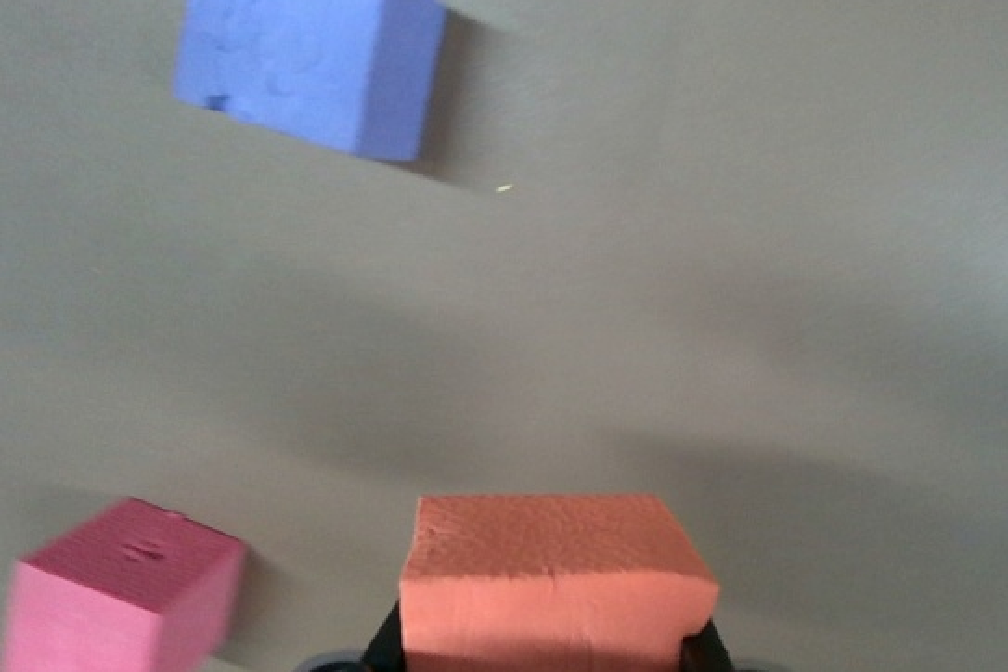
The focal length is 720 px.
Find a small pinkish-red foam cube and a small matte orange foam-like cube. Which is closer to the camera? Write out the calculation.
Small pinkish-red foam cube: pixel (123, 602), depth ≈ 28.0 cm
Small matte orange foam-like cube: pixel (554, 635), depth ≈ 12.9 cm
Depths: 12.9 < 28.0
Closer: small matte orange foam-like cube
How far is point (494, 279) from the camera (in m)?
0.292
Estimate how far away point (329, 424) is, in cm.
31.5
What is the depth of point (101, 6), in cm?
27.8
